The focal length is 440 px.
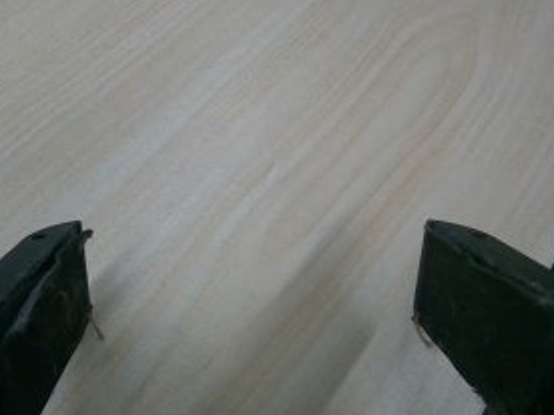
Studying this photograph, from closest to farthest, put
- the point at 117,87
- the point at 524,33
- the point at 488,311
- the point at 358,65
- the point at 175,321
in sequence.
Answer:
1. the point at 488,311
2. the point at 175,321
3. the point at 117,87
4. the point at 358,65
5. the point at 524,33

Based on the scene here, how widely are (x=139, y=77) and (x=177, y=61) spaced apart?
0.046 ft

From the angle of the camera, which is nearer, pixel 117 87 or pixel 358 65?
pixel 117 87

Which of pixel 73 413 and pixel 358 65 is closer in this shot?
pixel 73 413

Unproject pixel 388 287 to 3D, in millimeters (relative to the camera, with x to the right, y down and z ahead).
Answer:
(31, 23, 129)

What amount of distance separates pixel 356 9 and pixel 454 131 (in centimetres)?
5.8

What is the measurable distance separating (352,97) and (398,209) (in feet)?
0.136

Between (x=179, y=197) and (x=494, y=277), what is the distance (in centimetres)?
8.1

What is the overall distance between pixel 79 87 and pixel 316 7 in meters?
0.090

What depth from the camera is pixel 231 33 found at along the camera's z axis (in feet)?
0.495

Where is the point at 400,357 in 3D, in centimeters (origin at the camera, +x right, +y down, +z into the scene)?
(3.3, 4.1, 12.2)

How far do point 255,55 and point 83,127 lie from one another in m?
0.063

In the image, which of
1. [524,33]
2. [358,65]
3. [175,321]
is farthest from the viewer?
[524,33]

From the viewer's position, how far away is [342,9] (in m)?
0.166

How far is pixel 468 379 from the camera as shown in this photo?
87 millimetres

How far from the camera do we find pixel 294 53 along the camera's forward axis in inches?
6.03

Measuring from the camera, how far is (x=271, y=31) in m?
0.155

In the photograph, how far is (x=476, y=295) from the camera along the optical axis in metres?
0.083

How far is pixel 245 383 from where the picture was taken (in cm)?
11.0

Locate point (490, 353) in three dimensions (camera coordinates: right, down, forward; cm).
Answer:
(3.7, 2.6, 8.0)

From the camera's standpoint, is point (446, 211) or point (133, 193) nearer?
point (133, 193)

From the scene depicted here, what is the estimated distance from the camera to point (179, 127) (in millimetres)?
133

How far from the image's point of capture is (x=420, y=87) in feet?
0.523
